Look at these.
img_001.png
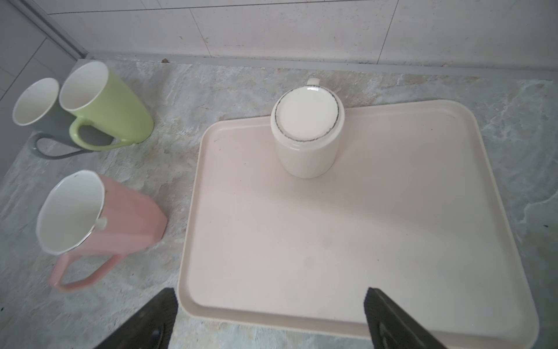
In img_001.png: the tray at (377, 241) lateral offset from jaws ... Right by 13.3 centimetres
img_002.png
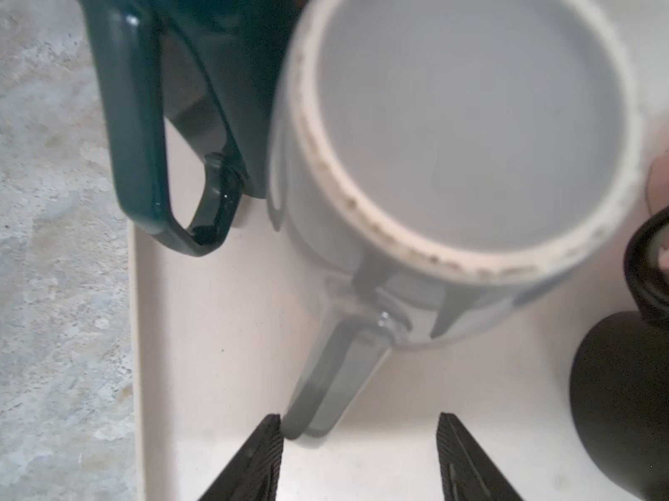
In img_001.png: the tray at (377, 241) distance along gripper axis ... 12.8 centimetres
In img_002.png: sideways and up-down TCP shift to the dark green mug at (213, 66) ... Left by 3.8 centimetres, up by 9.8 centimetres
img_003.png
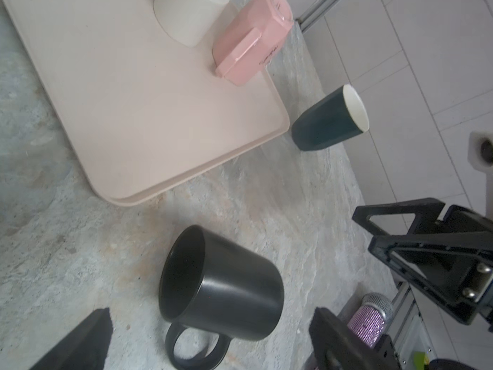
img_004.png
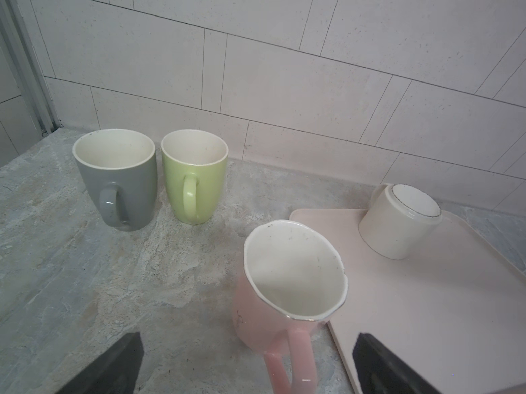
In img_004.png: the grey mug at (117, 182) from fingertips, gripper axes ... Left by 13.4 centimetres, up by 0.9 centimetres, forward by 15.6 centimetres
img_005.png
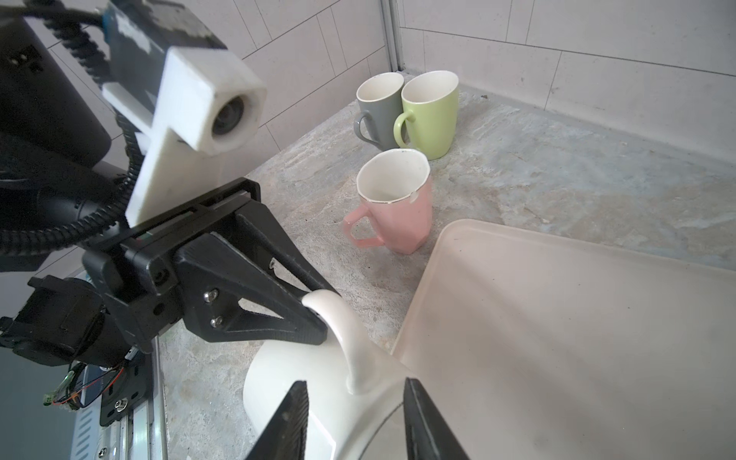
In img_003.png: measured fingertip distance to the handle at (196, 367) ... 18.4 centimetres
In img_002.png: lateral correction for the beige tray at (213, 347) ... Left by 7.1 centimetres
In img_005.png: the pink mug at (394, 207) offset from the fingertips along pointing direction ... 21.0 centimetres
